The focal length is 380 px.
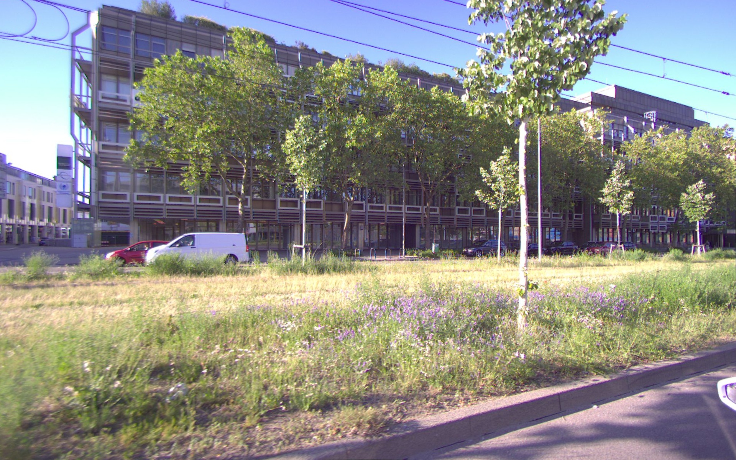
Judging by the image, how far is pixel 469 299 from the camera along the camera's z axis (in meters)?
6.23

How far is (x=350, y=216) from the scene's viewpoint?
41.8m

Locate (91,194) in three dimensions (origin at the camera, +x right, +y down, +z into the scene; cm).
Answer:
(-2252, -299, 3044)

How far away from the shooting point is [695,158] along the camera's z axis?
52350 millimetres

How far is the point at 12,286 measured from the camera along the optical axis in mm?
9198

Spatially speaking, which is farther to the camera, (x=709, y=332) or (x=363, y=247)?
(x=363, y=247)

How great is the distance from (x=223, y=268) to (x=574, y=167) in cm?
5062

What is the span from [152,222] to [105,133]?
15.1m

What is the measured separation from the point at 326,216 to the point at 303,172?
26696mm

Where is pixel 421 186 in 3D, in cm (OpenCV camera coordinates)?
(530, -462, 3917)

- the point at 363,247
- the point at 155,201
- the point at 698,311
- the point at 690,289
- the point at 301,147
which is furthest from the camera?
the point at 363,247

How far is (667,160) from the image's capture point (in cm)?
4545

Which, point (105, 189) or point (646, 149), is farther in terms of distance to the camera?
point (646, 149)

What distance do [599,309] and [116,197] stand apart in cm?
3670

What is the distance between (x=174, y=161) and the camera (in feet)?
115

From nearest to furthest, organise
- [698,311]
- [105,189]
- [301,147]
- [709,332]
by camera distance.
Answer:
[709,332] < [698,311] < [301,147] < [105,189]

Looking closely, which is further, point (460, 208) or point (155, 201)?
point (460, 208)

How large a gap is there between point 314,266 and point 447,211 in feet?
125

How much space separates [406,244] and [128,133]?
104ft

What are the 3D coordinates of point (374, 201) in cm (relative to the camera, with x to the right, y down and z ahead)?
(43, -346, 4309)

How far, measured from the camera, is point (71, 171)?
32.3 meters

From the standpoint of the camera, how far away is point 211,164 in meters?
36.5

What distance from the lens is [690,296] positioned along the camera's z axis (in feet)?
22.3
